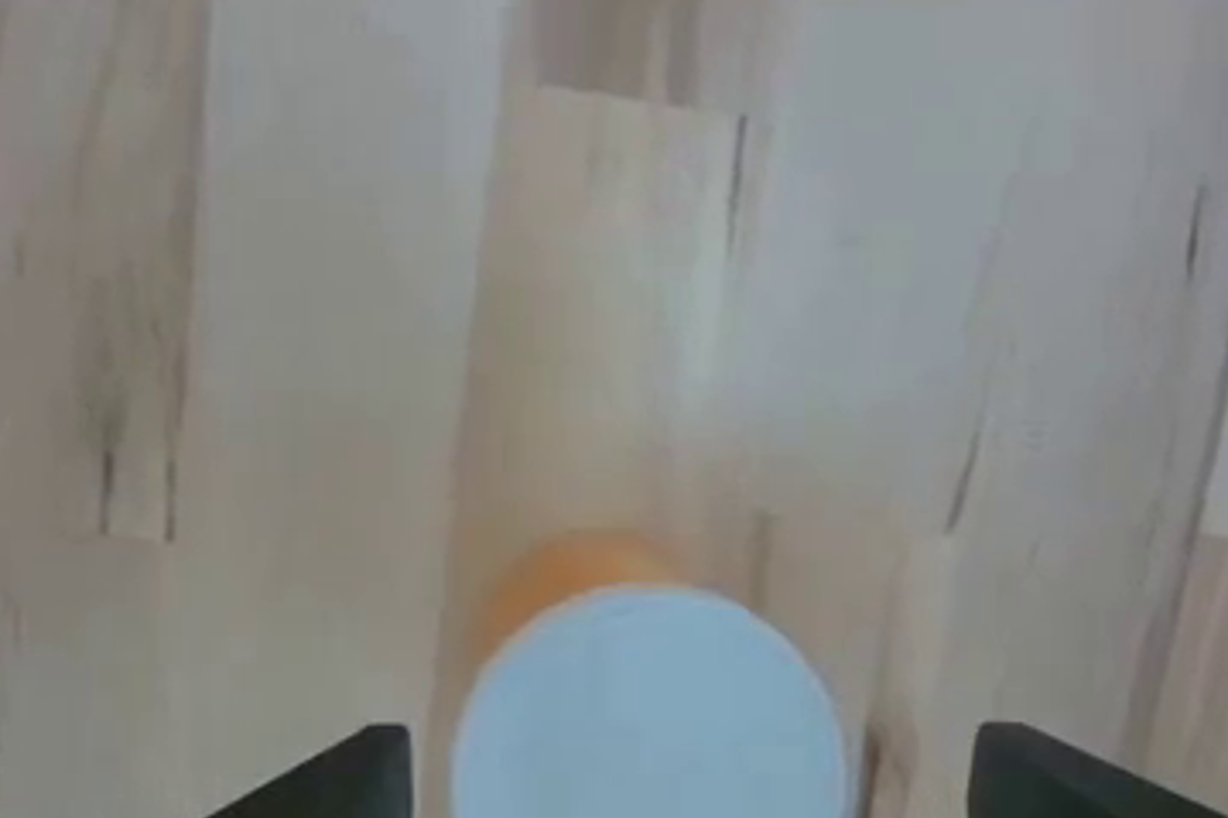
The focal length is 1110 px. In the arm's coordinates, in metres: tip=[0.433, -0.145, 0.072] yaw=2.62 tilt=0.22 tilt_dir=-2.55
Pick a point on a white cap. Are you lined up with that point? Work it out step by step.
White cap: pixel (648, 737)
Spot straight below the gripper: (670, 721)
Error right in the picture ≈ -0.003 m
Error up in the picture ≈ -0.001 m
Picture right, in the arm's axes = (cos(yaw), sin(yaw)) = (cos(2.62), sin(2.62)) = (-0.867, 0.498)
Picture up, in the arm's axes = (-sin(yaw), cos(yaw)) = (-0.498, -0.867)
Move = error right × picture right + error up × picture up = -0.003 × (-0.867, 0.498) + (-0.001) × (-0.498, -0.867) = (0.003, -0.001) m
New position = tip + move = (0.433, -0.145) + (0.003, -0.001) = (0.436, -0.146) m
Length of the move = √(0.003² + (-0.001)²) = 0.003 m
Lined up (within 0.02 m)? 0.003 < 0.02, so yes
